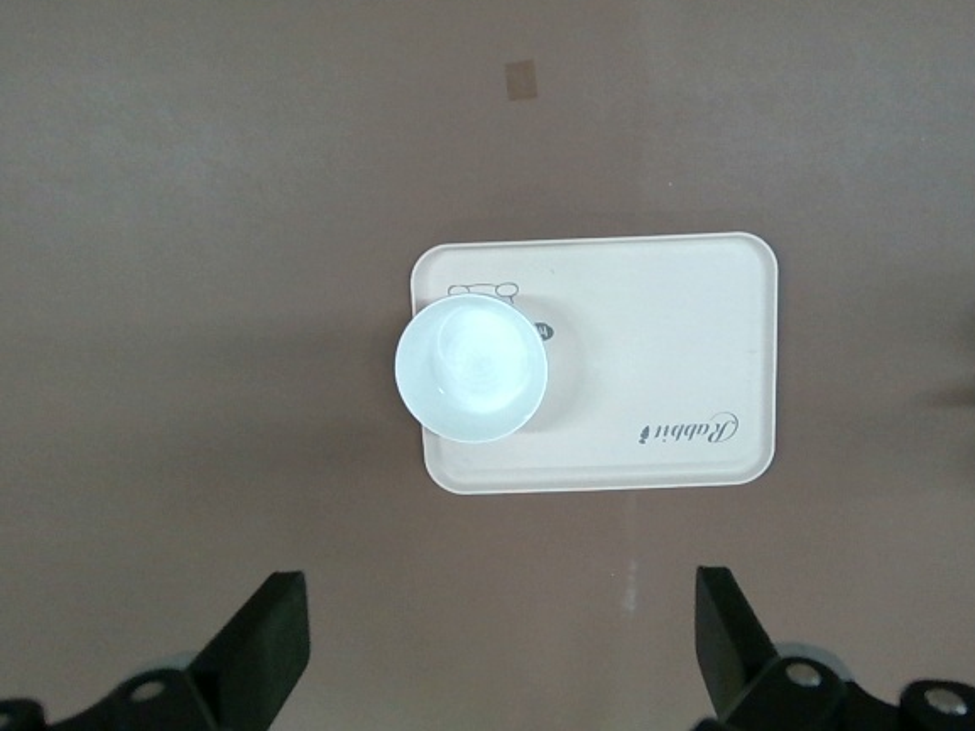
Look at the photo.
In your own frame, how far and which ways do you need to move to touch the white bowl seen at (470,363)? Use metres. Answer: left: 0.054 m, then up: 0.002 m, then forward: 0.390 m
